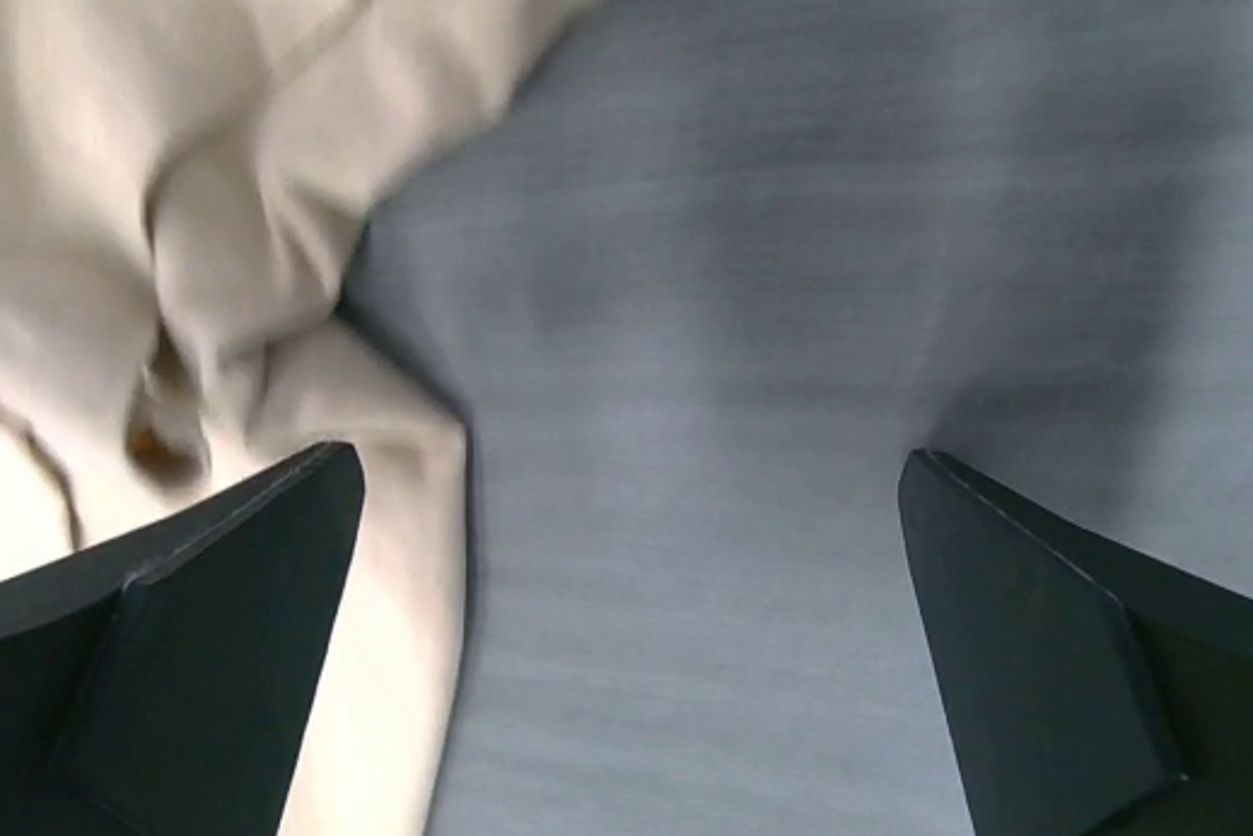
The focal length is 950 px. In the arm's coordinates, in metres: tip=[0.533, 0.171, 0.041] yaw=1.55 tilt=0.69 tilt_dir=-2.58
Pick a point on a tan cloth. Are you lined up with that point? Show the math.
Tan cloth: pixel (179, 10)
Going straight down, the gripper lands at: (666, 429)
Error right in the image ≈ -0.083 m
Error up in the image ≈ 0.068 m
Image right, in the arm's axes = (cos(yaw), sin(yaw)) = (cos(1.55), sin(1.55)) = (0.021, 1.000)
Image up, in the arm's axes = (-sin(yaw), cos(yaw)) = (-1.000, 0.021)
Move = error right · image right + error up · image up = -0.083 · (0.021, 1.000) + 0.068 · (-1.000, 0.021) = (-0.070, -0.082) m
Goal = tip + move = (0.533, 0.171) + (-0.070, -0.082) = (0.463, 0.089) m
Length of the move = √((-0.070)² + (-0.082)²) = 0.108 m
Lined up (within 0.02 m)? 0.108 ≥ 0.02, so no
